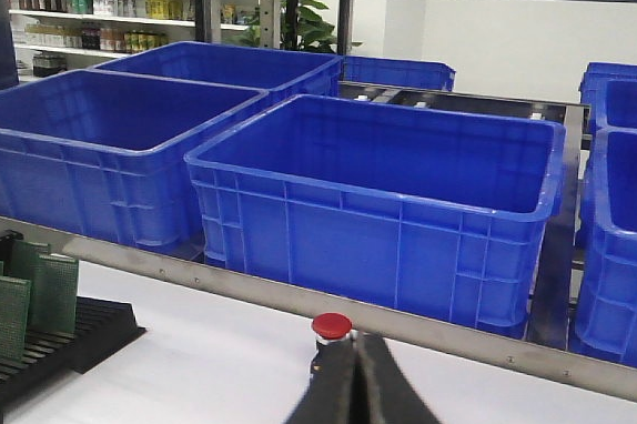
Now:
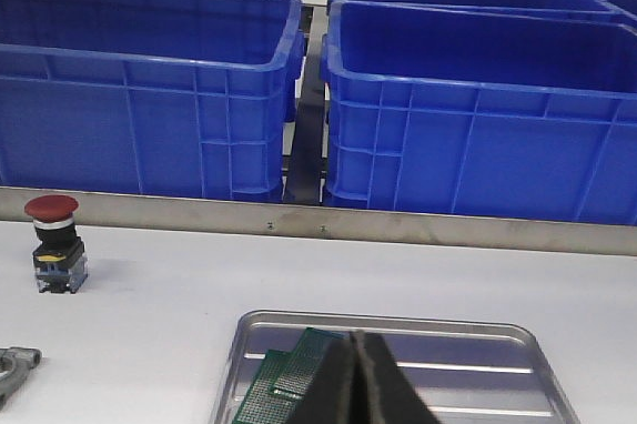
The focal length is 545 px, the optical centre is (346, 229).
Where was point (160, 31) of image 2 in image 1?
[423, 148]
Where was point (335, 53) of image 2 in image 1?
[602, 202]
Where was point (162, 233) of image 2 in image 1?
[408, 347]
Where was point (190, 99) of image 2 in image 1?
[454, 237]
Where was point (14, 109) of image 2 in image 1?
[309, 227]
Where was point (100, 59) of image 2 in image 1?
[383, 197]
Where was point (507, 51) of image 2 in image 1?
out of view
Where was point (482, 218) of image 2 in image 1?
out of view
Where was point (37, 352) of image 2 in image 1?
out of view
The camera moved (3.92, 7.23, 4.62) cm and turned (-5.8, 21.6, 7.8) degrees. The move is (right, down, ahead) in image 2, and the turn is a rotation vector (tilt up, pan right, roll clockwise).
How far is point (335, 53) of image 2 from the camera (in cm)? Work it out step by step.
Match in image 1: (602, 202)
Lens distortion: small
Without the rotation = (602, 202) rotated by (5.8, -21.6, -7.8) degrees = (373, 132)
Shift in y = 132 - 53 = 79 px
Pixels from centre = 132 - 229 = -97 px
Depth = (focal length · move down - pixels from centre · move ahead) / shift = (545 · 7.23 - (-97) · 4.62) / 79 = (3940.35 - (-448.14)) / 79 = 4388.49 / 79 = 55.6 cm
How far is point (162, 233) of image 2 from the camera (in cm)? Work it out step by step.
Match in image 1: (408, 347)
Lens distortion: small
Without the rotation = (408, 347) rotated by (5.8, -21.6, -7.8) degrees = (212, 297)
Shift in y = 297 - 233 = 64 px
Pixels from centre = 297 - 229 = 68 px
Depth = (focal length · move down - pixels from centre · move ahead) / shift = (545 · 7.23 - 68 · 4.62) / 64 = (3940.35 - 314.16) / 64 = 3626.19 / 64 = 56.7 cm
